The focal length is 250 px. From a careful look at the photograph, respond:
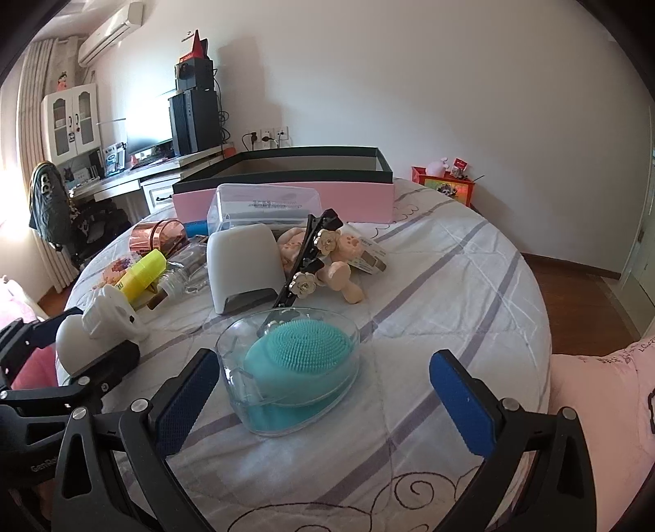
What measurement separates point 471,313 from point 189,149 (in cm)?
143.8

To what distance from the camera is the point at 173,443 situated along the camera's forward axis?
0.198ft

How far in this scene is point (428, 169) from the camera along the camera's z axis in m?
1.178

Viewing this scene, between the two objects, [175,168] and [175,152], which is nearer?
[175,168]

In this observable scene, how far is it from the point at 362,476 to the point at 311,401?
0.040 m

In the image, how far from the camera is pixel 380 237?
242 mm

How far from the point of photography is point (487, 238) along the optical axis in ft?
0.778

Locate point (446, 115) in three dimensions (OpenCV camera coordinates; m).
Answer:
(0.698, -0.926, 1.070)

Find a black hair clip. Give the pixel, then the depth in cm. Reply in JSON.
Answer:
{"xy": [303, 254], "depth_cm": 15.1}

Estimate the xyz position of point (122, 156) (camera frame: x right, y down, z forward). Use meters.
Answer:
(-1.643, -1.013, 1.391)

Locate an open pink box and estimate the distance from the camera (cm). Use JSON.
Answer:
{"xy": [358, 202], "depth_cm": 26.0}

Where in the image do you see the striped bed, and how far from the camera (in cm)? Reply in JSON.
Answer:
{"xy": [450, 287], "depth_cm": 17.3}

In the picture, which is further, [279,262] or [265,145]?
[265,145]

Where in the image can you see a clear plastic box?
(262,205)

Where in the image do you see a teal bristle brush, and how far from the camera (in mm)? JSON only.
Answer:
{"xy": [295, 368], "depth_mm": 101}

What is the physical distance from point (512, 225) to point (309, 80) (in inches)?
62.39

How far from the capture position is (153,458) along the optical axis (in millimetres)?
41

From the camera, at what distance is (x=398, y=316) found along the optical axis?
15.3 centimetres

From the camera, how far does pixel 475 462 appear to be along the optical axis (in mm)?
74

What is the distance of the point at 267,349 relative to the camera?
0.356ft

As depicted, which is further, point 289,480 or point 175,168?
point 175,168

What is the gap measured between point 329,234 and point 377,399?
0.098 meters
